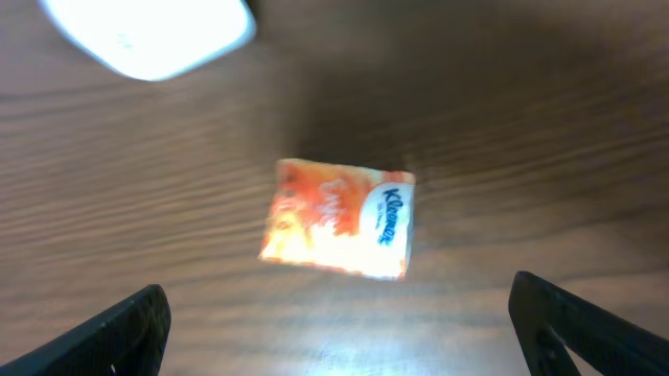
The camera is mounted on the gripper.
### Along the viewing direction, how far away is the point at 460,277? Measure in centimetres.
about 18 centimeters

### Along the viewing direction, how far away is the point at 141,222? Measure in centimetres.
about 21 centimeters

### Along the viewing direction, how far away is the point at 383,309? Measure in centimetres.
about 18 centimeters

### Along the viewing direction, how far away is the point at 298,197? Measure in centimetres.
about 16 centimeters

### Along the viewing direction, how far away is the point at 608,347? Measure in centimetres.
about 6 centimeters

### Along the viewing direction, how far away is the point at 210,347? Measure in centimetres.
about 20 centimeters

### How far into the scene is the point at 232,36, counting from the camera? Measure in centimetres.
about 20 centimeters

